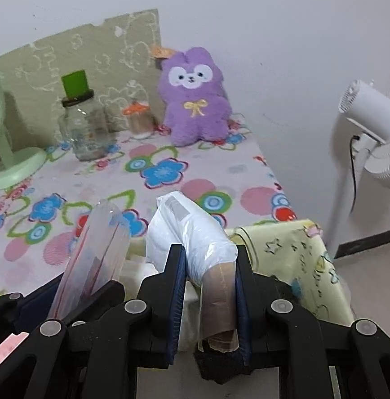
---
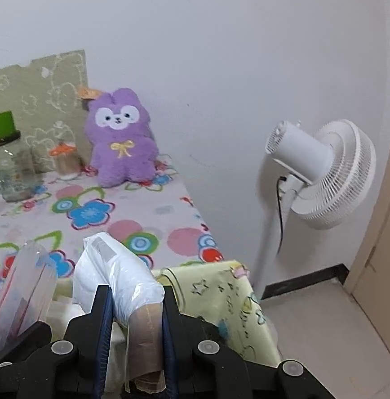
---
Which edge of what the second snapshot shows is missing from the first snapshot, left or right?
Right

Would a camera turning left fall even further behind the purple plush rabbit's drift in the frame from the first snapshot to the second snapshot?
No

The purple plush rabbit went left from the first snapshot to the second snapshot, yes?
Yes

